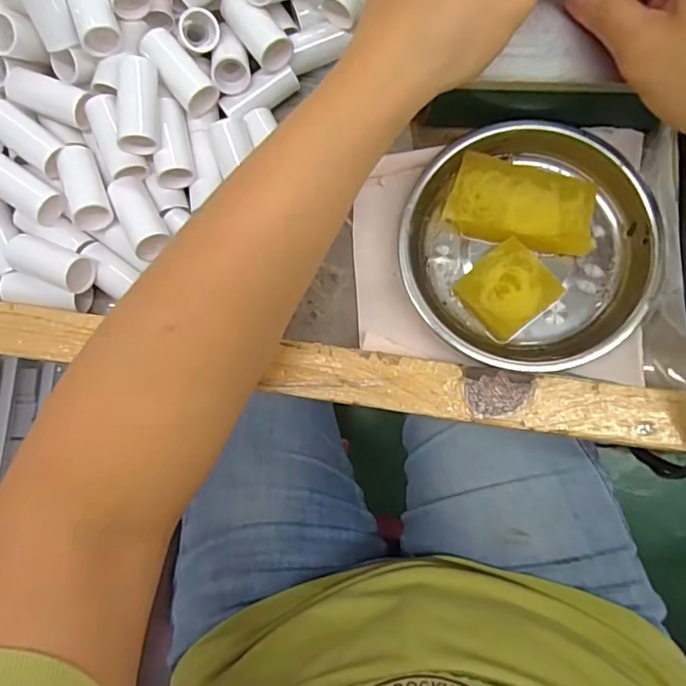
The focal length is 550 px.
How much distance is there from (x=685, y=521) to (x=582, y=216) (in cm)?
77.9

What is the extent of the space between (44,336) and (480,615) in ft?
0.97

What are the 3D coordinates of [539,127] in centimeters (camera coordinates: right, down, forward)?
(10.6, -11.6, 29.4)

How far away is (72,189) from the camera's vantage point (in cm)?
28.7

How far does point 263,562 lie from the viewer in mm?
408

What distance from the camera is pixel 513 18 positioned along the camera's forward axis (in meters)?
0.22

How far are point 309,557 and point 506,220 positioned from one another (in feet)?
0.93

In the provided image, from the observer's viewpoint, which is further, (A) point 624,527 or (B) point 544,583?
(A) point 624,527

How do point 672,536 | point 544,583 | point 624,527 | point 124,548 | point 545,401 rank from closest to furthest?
point 124,548 < point 545,401 < point 544,583 < point 624,527 < point 672,536

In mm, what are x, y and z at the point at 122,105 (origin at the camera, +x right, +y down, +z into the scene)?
(-116, -125, 278)

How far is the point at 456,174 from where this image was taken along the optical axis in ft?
0.98

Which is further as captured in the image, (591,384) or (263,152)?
(591,384)

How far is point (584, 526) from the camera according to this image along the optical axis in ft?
1.27

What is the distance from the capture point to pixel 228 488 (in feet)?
1.44

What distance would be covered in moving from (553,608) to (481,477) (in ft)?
0.30

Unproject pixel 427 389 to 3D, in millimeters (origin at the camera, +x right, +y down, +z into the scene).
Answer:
(43, 23, 282)

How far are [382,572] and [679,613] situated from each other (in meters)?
0.77

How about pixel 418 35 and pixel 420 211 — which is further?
pixel 420 211

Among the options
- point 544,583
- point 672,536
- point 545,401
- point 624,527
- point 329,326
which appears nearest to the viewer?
point 545,401

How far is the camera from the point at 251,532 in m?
0.42

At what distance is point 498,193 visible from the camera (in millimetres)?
294

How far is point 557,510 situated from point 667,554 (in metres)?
0.67

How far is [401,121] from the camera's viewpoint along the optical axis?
0.22 m
